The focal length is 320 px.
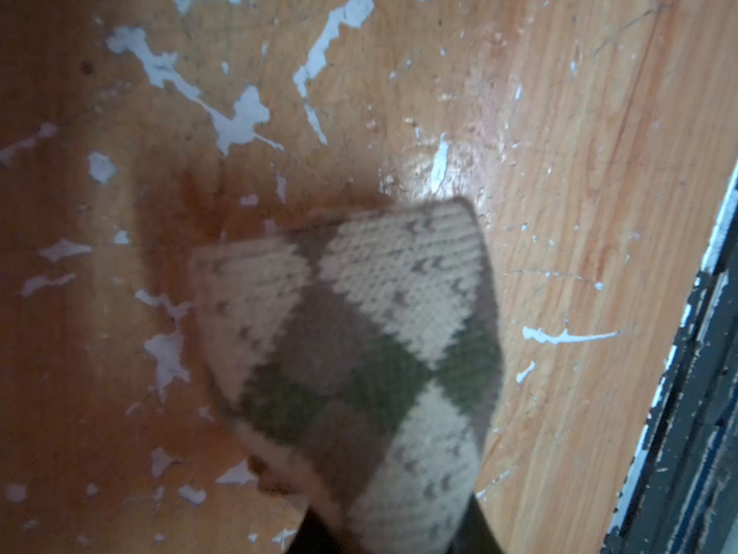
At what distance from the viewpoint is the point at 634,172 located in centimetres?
11.7

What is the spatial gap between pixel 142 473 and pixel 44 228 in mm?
71

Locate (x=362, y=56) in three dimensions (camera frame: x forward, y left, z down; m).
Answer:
(0.087, 0.002, -0.057)

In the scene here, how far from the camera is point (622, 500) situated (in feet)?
0.572

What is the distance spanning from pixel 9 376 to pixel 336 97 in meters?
0.110

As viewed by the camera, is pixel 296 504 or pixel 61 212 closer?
pixel 61 212

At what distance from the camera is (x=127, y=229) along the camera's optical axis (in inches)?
3.41

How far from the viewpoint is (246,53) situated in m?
0.082

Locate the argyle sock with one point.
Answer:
[358, 344]

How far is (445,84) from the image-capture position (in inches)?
3.69

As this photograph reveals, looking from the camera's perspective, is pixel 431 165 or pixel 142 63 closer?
pixel 142 63

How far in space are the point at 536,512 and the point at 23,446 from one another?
0.194m

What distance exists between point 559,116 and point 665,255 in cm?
8.1

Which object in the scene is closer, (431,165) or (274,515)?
(431,165)

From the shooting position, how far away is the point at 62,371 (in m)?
0.092

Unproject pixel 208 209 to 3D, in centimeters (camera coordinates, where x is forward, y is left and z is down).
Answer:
(8.9, 4.3, -1.7)

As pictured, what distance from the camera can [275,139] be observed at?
0.088 m

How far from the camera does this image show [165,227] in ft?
0.290
